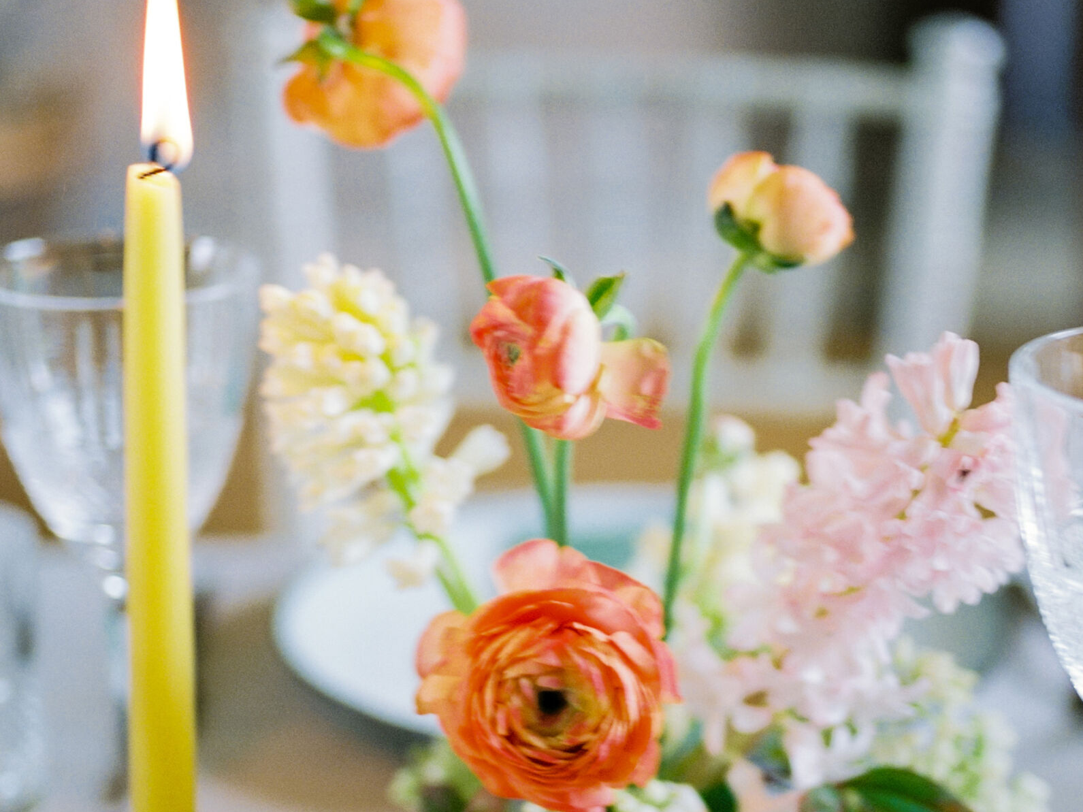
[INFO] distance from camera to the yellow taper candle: 673 millimetres
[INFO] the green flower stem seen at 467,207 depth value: 676 millimetres
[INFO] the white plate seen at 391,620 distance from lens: 1015 millimetres
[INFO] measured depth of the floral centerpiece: 666 millimetres
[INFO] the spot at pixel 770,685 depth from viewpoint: 697 millimetres
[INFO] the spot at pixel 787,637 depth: 690 millimetres
